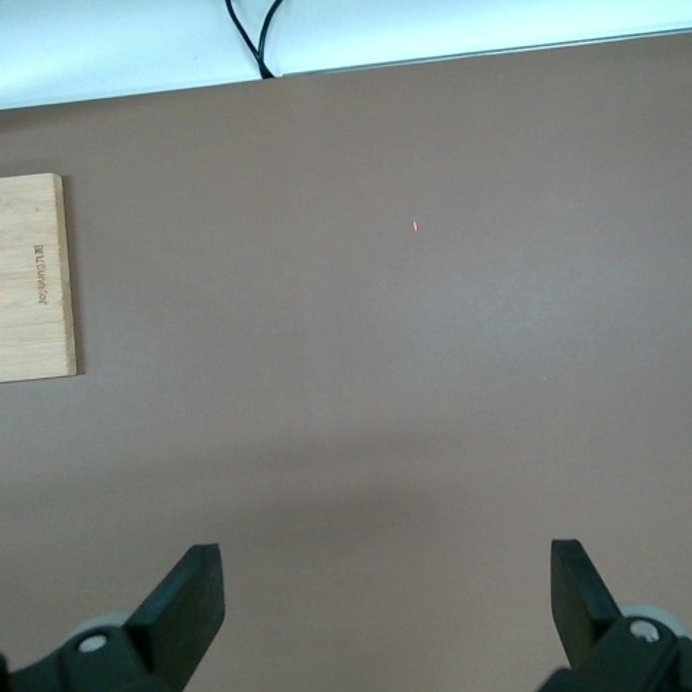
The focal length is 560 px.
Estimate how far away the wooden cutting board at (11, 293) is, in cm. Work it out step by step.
Actual size ~ 23.4 cm
Opposite edges: (2, 180), (18, 379)
Size in the image = sqrt((18 - 2)**2 + (379 - 180)**2) = 200 px
Distance = focal length * actual size / size in the image = 560 * 23.4 / 200 = 65.5 cm
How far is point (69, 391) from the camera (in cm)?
64.9
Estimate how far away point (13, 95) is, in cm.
65.6
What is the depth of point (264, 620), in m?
0.636
